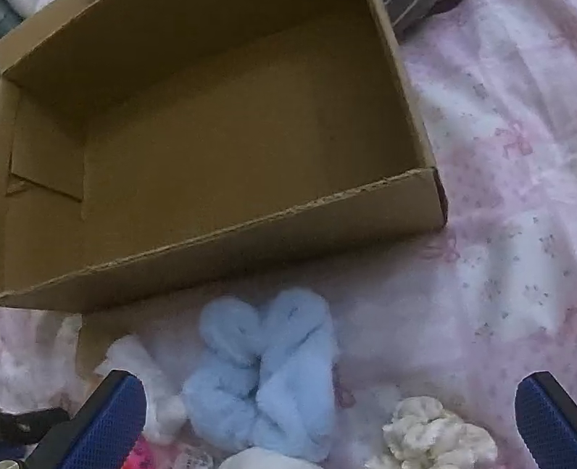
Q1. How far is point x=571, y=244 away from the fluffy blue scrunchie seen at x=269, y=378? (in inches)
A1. 5.9

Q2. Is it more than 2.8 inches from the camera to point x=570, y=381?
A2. yes

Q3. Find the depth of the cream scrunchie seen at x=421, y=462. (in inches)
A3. 6.1

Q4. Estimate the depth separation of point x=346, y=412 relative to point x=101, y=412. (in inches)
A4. 4.3

